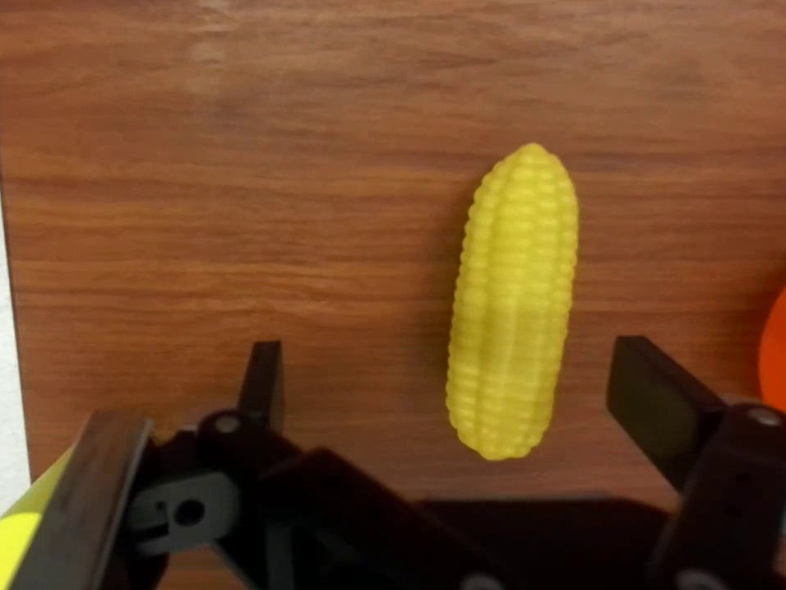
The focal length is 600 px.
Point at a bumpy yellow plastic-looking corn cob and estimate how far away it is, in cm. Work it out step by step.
Location: (522, 229)
Endpoints: (487, 458), (537, 145)
Span in the image = sqrt((537 - 487)^2 + (458 - 145)^2) = 317 px
Physical span: about 9.1 cm
Depth = focal length * physical span / span in the image = 600 * 9.1 / 317 = 17.2 cm
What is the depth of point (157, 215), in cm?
20.5
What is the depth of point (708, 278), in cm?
20.2
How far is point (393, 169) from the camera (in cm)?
19.9
